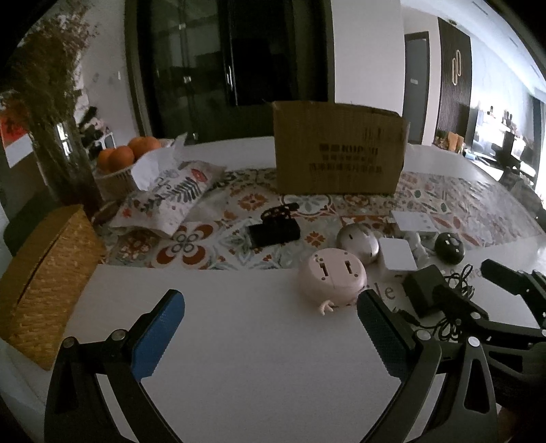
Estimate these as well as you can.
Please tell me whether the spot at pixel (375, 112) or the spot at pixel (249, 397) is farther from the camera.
The spot at pixel (375, 112)

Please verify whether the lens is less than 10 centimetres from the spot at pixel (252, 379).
No

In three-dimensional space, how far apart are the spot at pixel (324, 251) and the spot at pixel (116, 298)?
27.0 centimetres

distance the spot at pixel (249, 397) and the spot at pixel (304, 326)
8.7 centimetres

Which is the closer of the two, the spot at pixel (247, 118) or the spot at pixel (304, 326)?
The spot at pixel (304, 326)

